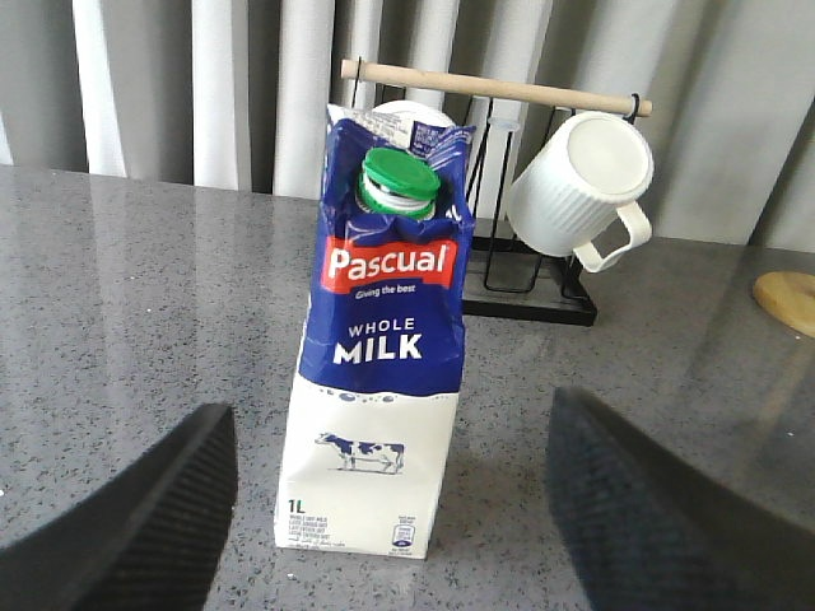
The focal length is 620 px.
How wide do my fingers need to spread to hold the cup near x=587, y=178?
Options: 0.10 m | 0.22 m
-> 0.10 m
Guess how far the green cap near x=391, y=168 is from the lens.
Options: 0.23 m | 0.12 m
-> 0.23 m
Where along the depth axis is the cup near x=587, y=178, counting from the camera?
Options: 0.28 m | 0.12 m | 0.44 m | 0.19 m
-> 0.44 m
